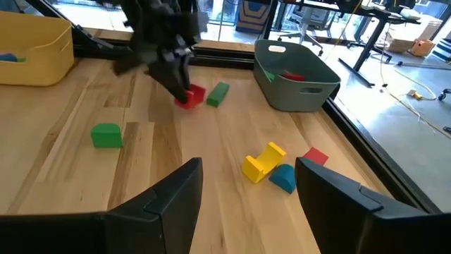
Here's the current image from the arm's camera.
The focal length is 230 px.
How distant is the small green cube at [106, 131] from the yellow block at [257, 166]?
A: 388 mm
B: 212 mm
B
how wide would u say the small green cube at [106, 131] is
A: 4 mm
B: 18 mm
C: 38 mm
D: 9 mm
C
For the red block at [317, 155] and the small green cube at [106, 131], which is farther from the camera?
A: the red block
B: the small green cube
A
